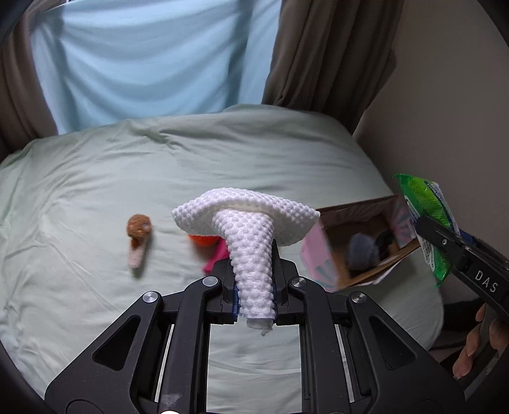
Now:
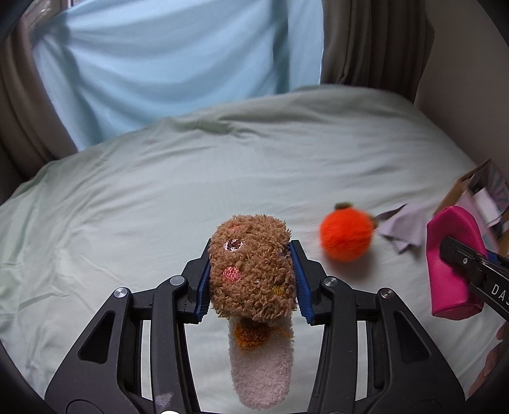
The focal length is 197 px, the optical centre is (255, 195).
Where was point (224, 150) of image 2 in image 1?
[157, 157]
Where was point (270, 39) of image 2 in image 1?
[228, 55]
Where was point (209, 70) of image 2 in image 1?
[171, 78]
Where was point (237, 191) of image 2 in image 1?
[156, 189]
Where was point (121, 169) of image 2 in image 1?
[90, 160]
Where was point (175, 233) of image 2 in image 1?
[116, 211]
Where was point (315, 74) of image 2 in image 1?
[260, 92]
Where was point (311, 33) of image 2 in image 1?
[267, 53]
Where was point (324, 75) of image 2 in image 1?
[265, 96]
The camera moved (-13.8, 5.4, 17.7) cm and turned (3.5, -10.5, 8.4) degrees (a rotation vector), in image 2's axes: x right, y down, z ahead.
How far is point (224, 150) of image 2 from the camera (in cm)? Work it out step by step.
In image 1: (157, 157)
Lens distortion: too large to triangulate
Depth by eye ≈ 41.7 cm
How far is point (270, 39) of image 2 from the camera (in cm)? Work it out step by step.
In image 1: (228, 55)
Lens distortion: too large to triangulate
Depth by eye ≈ 61.6 cm
